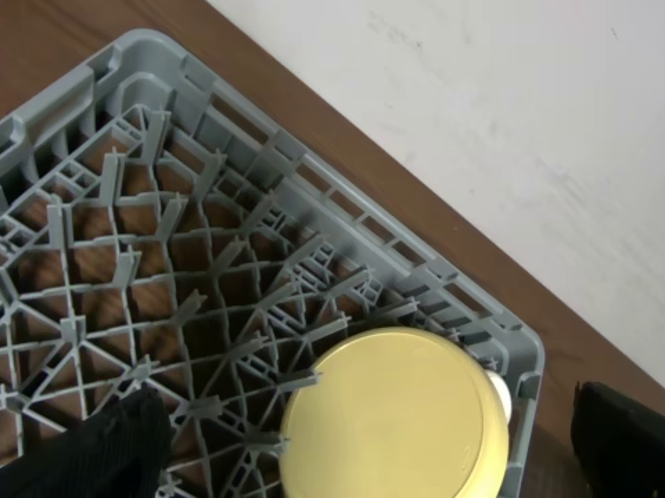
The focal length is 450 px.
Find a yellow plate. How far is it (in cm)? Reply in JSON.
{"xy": [396, 433], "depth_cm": 33.3}
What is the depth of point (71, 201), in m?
0.373
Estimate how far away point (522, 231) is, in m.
0.609
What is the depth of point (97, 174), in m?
0.391
